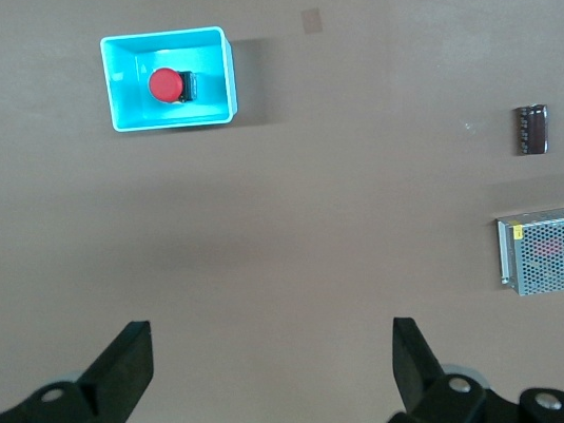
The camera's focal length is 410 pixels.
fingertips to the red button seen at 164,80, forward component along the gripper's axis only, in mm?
315 mm
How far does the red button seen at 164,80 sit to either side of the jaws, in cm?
left 14.5 cm
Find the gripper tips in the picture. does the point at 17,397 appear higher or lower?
lower
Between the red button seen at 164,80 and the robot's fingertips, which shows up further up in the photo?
the red button seen at 164,80
